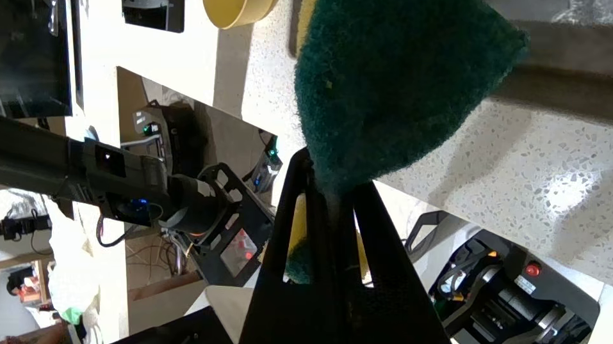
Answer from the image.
(1) camera to the surface at (477, 259) distance pls
Tell me briefly.
Solution: That's 103.1 centimeters.
(2) For this image, determine the depth of the surface at (65, 1). Tell me briefly.
Solution: Maybe 107.7 centimeters.
(3) What's the range from the camera to the surface at (427, 179)? Tell me briefly.
Solution: That's 36.8 centimeters.
(4) Between the surface at (611, 32) and the surface at (70, 82), what's closest to the camera? Tell me briefly.
Solution: The surface at (611, 32) sits closer.
(5) Which one is less deep in the scene, the surface at (152, 66) or the surface at (71, 265)? Tell me briefly.
Solution: It looks like the surface at (152, 66) is nearer.
